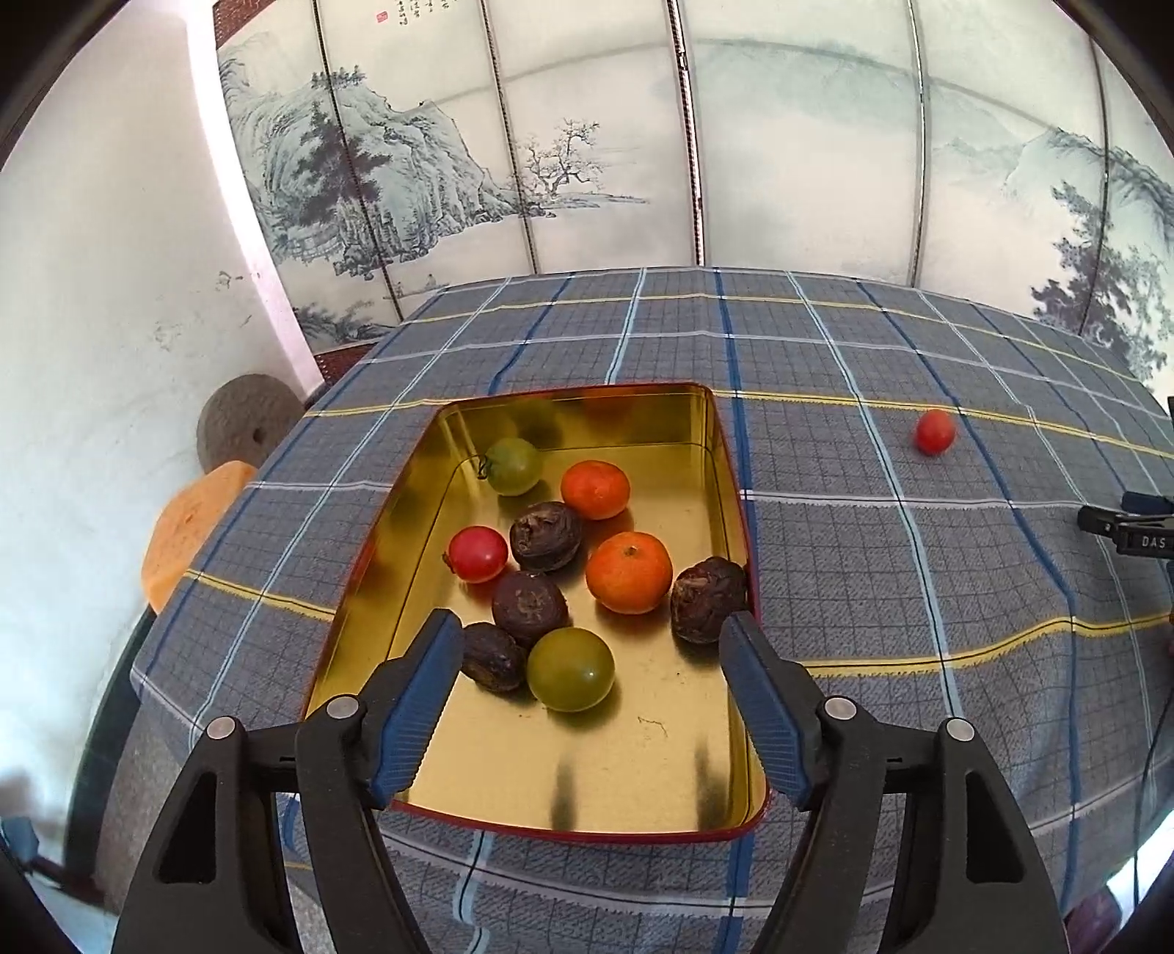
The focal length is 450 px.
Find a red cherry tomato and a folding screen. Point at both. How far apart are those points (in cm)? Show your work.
Red cherry tomato: at (478, 554), depth ≈ 22.2 cm
Folding screen: at (588, 147), depth ≈ 78.1 cm
Offset across the image ≈ 81.0 cm
Depth offset = 78.1 - 22.2 = 55.9 cm
Distance = sqrt(offset across the image^2 + depth offset^2) = sqrt(81.0^2 + 55.9^2) = 98.4 cm
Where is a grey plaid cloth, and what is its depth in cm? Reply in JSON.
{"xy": [881, 559], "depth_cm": 20.8}
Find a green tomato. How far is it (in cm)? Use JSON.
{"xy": [571, 670], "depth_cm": 16.5}
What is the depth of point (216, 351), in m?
1.108
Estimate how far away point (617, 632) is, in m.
0.207
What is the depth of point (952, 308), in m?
0.440
